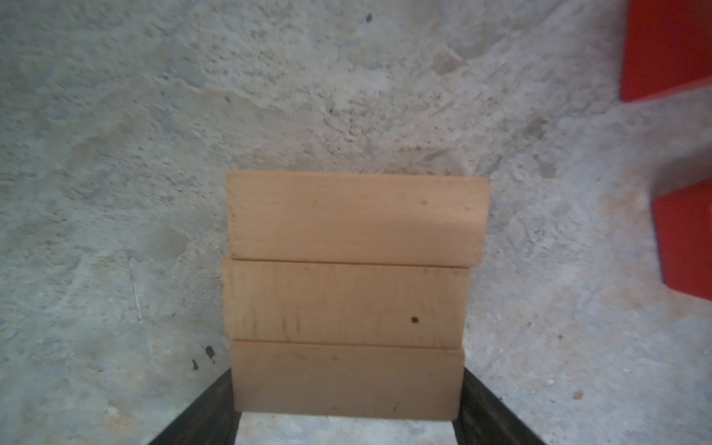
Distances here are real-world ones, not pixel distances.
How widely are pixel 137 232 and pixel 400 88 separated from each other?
10.0 cm

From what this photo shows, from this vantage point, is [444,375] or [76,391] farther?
[76,391]

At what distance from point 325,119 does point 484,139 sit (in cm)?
5.1

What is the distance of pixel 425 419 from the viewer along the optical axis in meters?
0.08

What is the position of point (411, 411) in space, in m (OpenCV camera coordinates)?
(0.021, 0.052, 0.079)

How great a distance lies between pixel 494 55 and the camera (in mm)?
75

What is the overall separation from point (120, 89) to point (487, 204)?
0.12m

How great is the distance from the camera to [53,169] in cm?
8.5

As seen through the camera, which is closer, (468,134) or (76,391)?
(468,134)

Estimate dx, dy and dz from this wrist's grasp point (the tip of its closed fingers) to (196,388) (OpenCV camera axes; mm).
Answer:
(-58, 6, 4)

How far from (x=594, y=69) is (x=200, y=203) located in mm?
130

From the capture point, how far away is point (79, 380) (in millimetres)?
99

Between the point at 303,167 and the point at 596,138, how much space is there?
0.306 feet

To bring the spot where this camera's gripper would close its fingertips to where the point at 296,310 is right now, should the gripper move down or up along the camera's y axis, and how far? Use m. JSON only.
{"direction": "up", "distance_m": 0.030}

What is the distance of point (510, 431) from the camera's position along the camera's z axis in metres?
0.07

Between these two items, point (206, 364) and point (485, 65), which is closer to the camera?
point (485, 65)

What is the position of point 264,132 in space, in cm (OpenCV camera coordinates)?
(-2.6, -3.1, 8.1)

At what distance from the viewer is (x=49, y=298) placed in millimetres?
93

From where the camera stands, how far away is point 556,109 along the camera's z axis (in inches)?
3.04

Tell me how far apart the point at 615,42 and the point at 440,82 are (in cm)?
5.1

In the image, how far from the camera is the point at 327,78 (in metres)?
0.08

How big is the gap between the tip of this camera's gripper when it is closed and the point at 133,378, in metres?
0.08

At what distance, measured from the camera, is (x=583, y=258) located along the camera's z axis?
0.09 m

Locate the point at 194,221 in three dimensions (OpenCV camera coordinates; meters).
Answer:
(-0.052, -0.004, 0.087)

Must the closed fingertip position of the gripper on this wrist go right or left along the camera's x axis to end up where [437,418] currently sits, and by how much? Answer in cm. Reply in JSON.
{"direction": "right", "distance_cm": 3.0}
